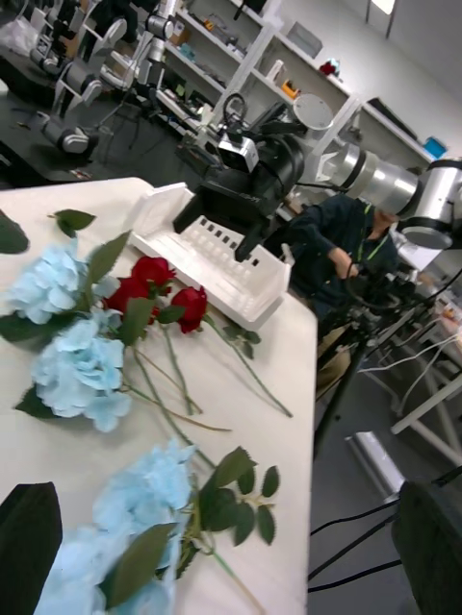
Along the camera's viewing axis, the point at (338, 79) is 5.1 meters out.
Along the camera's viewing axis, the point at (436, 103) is 4.9 meters out.
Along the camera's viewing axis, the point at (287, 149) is 0.5 meters out.
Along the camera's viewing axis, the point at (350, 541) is 1.7 meters out.
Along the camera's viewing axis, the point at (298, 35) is 5.1 meters out.
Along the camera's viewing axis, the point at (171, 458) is 0.4 meters out.
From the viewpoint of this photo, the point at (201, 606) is 0.4 meters away.
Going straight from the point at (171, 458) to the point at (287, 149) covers 0.4 meters.
